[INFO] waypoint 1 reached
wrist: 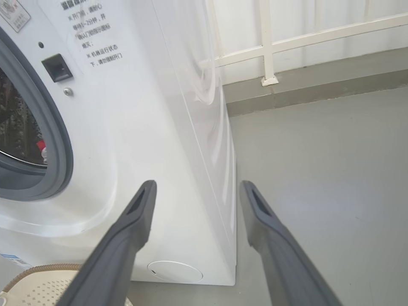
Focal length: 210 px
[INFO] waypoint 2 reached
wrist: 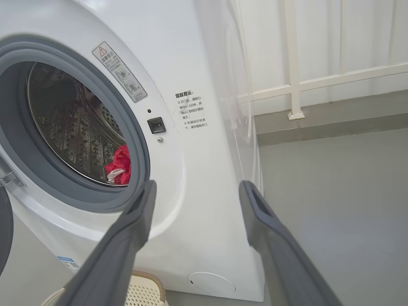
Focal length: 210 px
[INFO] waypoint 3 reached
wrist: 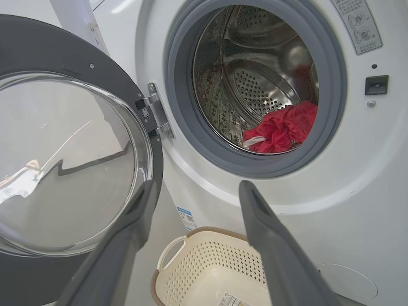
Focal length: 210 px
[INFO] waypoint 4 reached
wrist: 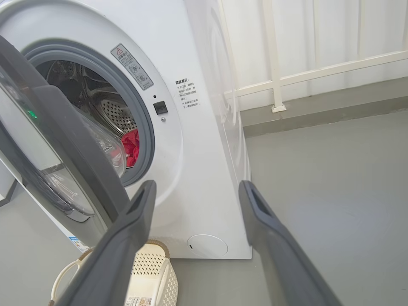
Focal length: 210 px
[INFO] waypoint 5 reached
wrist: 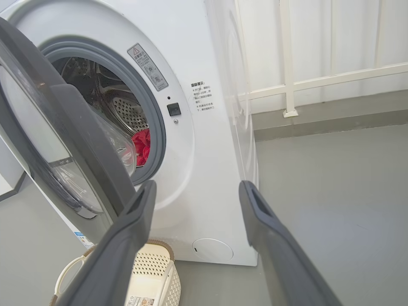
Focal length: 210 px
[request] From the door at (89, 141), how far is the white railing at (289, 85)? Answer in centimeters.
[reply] 97.8 cm
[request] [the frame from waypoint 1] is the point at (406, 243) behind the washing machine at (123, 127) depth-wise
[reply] yes
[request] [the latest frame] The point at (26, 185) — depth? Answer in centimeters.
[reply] 139.4 cm
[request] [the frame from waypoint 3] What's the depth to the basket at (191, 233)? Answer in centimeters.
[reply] 53.2 cm
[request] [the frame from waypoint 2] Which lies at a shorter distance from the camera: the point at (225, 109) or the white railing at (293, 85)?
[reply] the point at (225, 109)
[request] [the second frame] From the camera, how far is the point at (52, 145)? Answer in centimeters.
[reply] 45.1 cm
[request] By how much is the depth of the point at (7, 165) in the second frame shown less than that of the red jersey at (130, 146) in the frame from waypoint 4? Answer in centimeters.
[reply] 15.9 cm
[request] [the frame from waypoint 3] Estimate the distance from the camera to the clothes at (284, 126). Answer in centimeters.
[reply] 45.2 cm
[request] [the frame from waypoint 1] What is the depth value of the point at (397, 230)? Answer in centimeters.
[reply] 40.9 cm
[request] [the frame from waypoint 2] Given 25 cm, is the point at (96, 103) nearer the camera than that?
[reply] no
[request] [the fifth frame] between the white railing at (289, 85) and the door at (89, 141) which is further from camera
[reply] the white railing
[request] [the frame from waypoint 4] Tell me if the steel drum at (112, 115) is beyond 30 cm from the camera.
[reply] yes
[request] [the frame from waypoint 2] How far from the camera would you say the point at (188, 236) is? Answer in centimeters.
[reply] 36.2 cm
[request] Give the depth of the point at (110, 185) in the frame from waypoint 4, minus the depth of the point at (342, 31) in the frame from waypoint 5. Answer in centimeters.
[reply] -65.1 cm
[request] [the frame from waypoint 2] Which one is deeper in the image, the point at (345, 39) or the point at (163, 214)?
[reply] the point at (345, 39)
